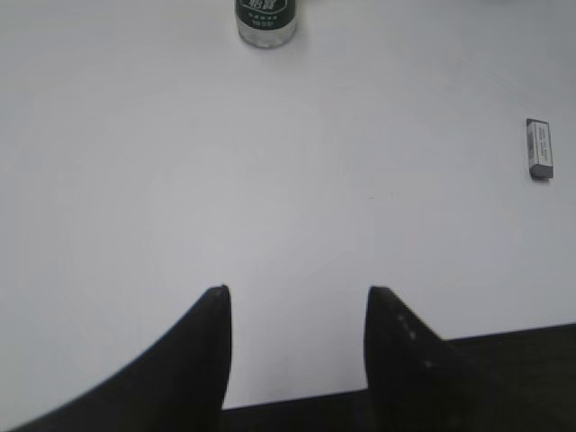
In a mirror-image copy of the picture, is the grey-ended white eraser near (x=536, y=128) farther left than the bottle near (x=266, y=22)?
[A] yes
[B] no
A
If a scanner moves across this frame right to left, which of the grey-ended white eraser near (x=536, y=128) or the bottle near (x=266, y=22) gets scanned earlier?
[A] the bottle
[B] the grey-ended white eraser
B
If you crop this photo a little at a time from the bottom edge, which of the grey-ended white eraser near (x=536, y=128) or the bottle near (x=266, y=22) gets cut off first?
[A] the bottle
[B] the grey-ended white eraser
B
